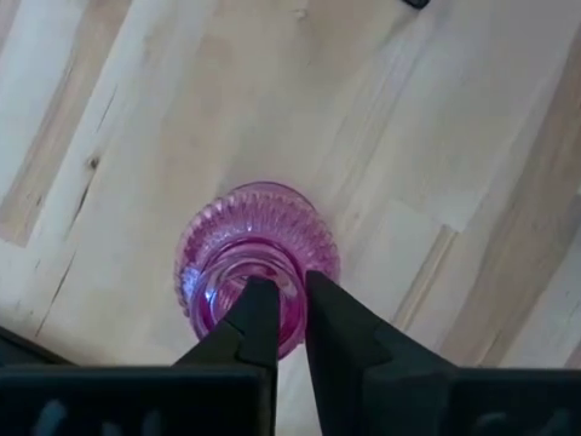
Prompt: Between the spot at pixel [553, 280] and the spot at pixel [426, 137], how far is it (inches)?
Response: Approximately 4.2 inches

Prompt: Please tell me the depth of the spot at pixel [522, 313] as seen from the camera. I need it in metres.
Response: Approximately 0.227 metres

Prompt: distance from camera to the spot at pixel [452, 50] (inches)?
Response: Approximately 8.4 inches

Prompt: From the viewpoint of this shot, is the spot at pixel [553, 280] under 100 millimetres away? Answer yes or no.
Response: No

